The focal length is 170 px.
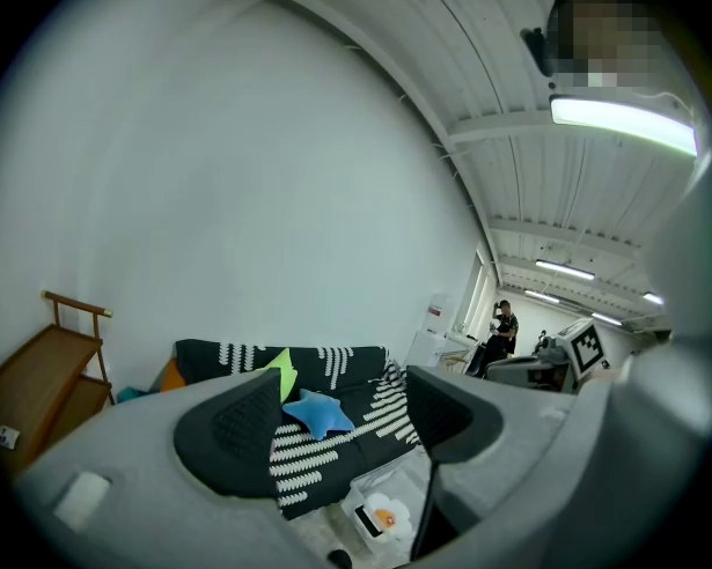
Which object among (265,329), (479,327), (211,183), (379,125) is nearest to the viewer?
(211,183)

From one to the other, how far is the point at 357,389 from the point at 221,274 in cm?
119.7

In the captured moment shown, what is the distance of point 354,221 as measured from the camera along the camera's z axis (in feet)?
3.562

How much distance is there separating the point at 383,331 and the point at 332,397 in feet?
2.434

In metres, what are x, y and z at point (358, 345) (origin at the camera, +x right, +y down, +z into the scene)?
(0.021, 0.504, 1.396)

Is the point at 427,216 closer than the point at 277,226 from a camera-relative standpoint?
No

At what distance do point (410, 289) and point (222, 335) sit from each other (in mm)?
1559

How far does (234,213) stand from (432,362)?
7.460ft

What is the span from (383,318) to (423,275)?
0.663m

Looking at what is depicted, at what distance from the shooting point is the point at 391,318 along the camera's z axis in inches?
63.28

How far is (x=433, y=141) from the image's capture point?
1.423 metres

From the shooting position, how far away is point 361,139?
950 mm

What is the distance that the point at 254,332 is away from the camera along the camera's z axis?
0.839m

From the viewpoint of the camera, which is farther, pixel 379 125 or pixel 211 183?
pixel 379 125

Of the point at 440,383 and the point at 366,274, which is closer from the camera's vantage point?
the point at 440,383

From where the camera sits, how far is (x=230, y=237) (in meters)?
0.669

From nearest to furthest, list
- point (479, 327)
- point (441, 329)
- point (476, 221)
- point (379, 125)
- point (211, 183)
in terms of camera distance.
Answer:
point (211, 183), point (379, 125), point (441, 329), point (476, 221), point (479, 327)

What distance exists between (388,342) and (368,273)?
809 mm

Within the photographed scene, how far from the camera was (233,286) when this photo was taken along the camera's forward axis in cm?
72.5

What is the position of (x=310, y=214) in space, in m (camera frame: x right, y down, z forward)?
(-0.245, -0.384, 0.892)

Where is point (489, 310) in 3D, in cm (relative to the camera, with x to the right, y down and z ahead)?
(442.0, 87.1, 500.0)

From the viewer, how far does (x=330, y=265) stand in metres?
1.053

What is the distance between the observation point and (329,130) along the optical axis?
80.7 cm
